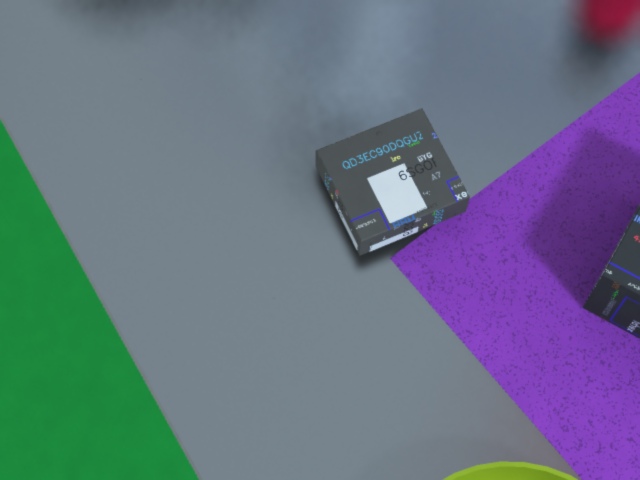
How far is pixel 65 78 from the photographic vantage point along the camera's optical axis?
90.2 cm

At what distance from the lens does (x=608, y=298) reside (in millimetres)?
799

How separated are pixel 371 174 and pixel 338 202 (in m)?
0.03

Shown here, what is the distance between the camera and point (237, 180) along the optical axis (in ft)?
2.86

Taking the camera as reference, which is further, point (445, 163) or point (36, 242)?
point (36, 242)

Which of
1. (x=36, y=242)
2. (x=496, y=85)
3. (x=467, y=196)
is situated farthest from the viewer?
(x=36, y=242)

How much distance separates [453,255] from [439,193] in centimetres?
4.5

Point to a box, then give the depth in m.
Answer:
(391, 181), 0.841 m

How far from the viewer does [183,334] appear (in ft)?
2.71

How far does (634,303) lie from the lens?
2.573 feet

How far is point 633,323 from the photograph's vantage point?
0.81 m

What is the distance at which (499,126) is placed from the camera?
34.96 inches

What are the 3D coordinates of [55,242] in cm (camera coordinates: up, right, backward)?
(-0.3, -35.1, -162.1)

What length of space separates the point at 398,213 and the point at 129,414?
2.611 feet

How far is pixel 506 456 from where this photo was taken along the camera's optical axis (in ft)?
2.61

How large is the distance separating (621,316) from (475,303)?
97mm

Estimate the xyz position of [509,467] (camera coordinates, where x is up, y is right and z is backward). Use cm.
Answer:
(-13.9, 11.6, -74.9)

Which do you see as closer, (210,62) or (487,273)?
(487,273)
